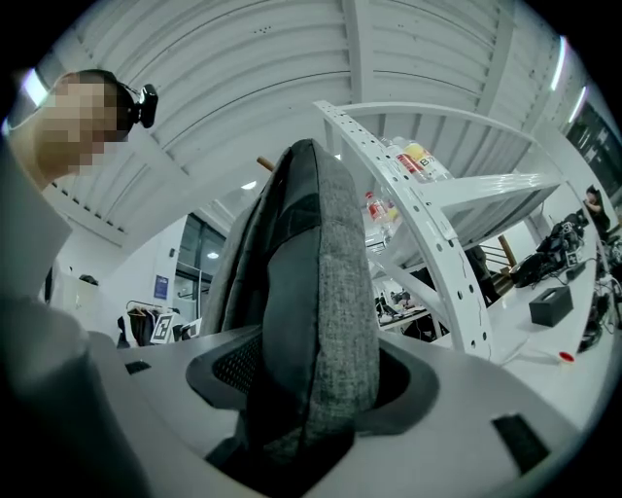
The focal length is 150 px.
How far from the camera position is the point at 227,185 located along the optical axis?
4.505 ft

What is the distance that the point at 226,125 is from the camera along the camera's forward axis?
91.3cm

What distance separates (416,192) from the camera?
16.3cm

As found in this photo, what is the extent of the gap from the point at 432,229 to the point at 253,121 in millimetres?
1456

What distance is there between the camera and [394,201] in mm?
181

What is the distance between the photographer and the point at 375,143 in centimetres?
21.8

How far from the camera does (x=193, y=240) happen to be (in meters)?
3.166

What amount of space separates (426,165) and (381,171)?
11.2 cm

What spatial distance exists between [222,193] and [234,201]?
6.006ft

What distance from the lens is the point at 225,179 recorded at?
131.7 cm

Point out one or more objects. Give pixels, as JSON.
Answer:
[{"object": "backpack", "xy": [316, 321]}]

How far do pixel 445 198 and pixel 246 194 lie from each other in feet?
11.151

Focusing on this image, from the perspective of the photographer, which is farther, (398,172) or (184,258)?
(184,258)

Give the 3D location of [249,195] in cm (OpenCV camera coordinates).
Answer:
(-138.6, -116.2, 298.4)

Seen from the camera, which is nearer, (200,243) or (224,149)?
(224,149)

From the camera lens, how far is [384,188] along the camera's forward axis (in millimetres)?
194

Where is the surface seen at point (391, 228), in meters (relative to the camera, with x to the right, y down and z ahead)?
(0.203, -0.054, 0.350)

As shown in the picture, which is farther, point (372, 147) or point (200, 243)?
point (200, 243)
